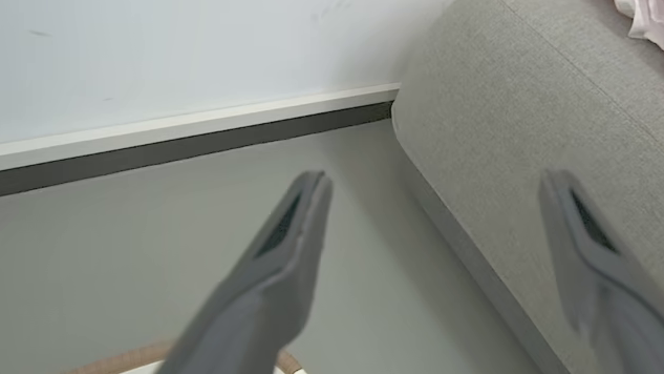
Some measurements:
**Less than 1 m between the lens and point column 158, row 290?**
yes

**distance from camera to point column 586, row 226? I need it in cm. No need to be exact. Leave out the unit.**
8

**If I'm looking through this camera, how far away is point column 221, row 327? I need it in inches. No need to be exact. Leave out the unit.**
3

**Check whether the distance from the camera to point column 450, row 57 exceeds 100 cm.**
no

